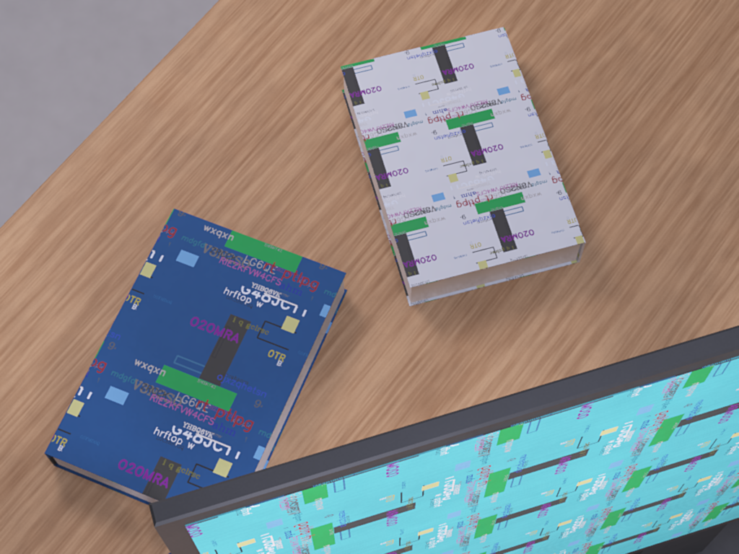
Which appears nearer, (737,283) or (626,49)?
(737,283)

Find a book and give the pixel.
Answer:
(460,166)

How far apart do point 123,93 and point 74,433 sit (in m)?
1.035

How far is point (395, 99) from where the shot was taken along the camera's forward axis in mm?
1018

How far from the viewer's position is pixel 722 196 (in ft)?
3.346

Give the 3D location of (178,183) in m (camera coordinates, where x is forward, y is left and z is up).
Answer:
(1.030, 0.143, 0.070)

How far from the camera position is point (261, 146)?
1.042m

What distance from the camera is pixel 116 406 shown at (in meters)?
0.926

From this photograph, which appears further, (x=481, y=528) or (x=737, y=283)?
(x=737, y=283)

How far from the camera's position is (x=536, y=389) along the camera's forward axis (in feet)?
1.496

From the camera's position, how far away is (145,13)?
1934 millimetres

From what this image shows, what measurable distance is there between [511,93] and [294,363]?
263mm

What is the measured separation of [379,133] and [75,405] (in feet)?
0.956

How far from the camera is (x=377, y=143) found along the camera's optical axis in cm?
100.3

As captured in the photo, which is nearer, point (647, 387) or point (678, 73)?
point (647, 387)

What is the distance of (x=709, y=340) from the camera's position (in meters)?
0.463

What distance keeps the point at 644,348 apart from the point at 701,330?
0.145ft

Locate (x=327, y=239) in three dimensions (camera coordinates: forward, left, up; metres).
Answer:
(1.010, 0.031, 0.028)
